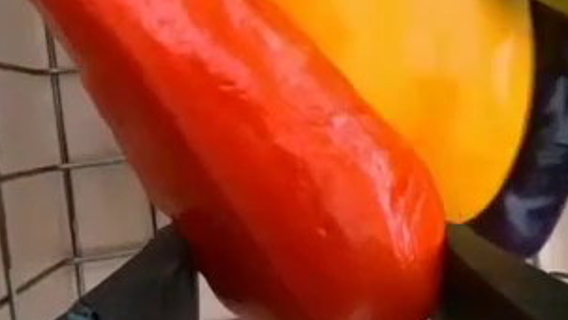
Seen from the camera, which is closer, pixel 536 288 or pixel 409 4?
pixel 536 288

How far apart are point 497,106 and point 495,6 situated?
20 millimetres

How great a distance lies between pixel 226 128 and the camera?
0.08 m

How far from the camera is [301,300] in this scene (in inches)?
3.50

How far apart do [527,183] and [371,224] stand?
0.08 m

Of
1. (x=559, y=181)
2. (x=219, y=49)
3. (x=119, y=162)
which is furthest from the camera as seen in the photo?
(x=119, y=162)

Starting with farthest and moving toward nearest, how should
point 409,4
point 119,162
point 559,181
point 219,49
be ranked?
point 119,162 > point 559,181 > point 409,4 > point 219,49

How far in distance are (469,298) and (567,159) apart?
7.3 centimetres

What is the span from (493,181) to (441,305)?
1.93 inches

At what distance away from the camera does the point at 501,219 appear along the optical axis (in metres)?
0.15

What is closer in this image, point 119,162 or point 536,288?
point 536,288

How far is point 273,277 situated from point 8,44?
0.12 m

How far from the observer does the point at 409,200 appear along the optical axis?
0.290 feet

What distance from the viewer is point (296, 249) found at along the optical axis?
0.283 feet

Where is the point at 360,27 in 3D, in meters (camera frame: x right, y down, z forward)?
(0.015, -0.026, 0.123)

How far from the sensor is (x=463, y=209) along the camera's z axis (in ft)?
0.46

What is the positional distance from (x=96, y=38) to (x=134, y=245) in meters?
0.11

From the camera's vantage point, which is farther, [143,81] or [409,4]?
[409,4]

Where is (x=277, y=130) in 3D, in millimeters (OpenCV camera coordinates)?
(-1, -4, 83)

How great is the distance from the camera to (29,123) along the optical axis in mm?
172

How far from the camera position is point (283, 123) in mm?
83

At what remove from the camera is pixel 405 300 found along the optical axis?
0.09 m

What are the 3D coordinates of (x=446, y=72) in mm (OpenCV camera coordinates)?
(32, -18, 126)
